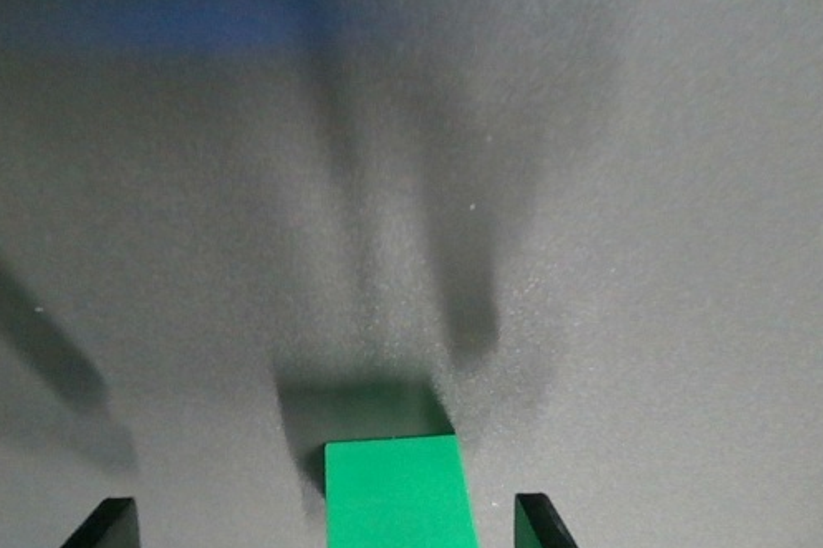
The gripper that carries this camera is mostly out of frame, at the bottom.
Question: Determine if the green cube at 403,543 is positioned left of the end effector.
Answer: no

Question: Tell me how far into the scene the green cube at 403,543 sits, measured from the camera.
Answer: About 5.9 in.

